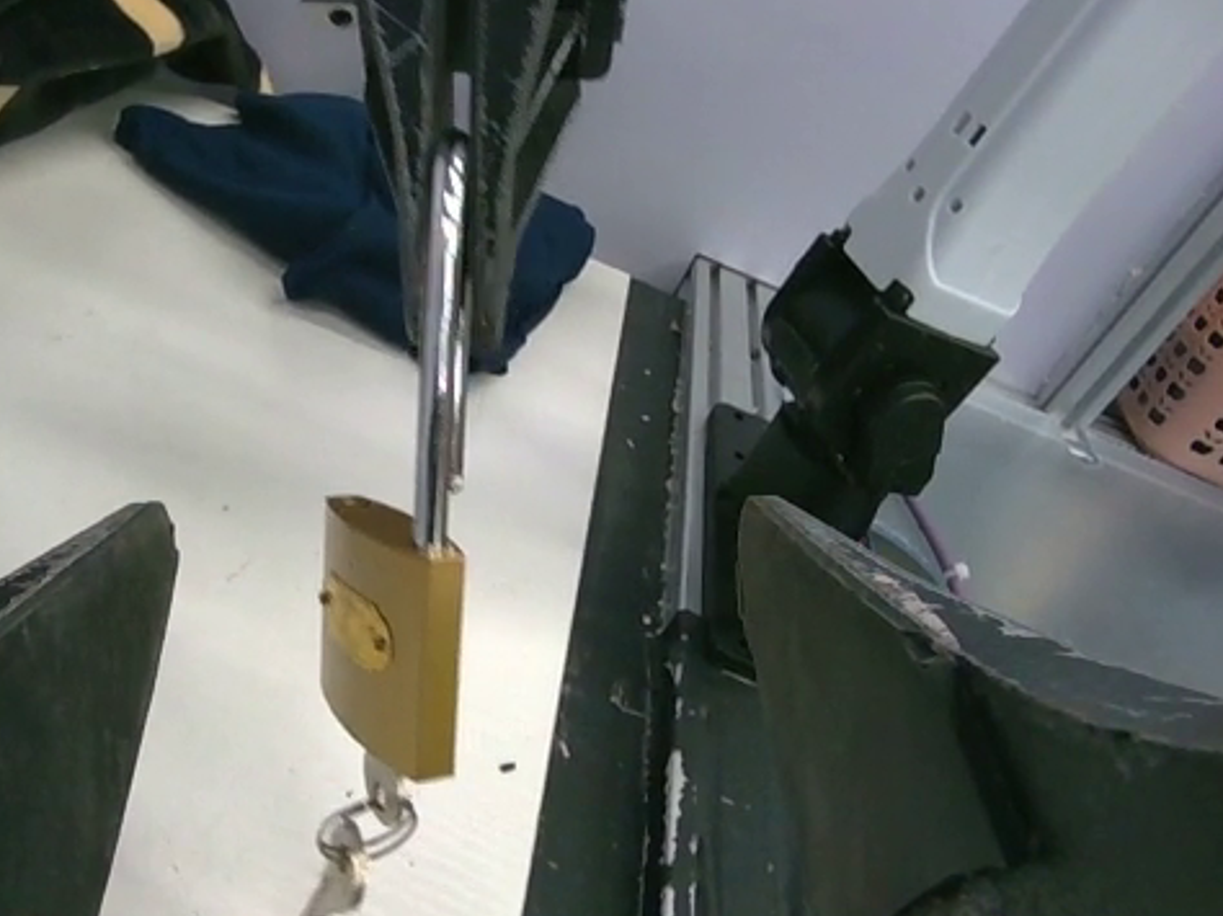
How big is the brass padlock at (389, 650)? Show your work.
Actual size ≈ 5.0 cm
Edges: (384, 763), (396, 510)
Apparent size = √((396 − 384)² + (763 − 510)²) = 253 px
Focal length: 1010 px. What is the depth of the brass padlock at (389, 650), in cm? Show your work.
Depth = focal length × actual size / apparent size = 1010 × 5.0 / 253 = 20.0 cm
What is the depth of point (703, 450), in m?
0.546
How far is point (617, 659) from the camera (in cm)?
41.7
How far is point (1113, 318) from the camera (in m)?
0.703
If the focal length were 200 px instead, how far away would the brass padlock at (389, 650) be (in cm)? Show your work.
Depth = focal length × actual size / apparent size = 200 × 5.0 / 253 = 4.0 cm
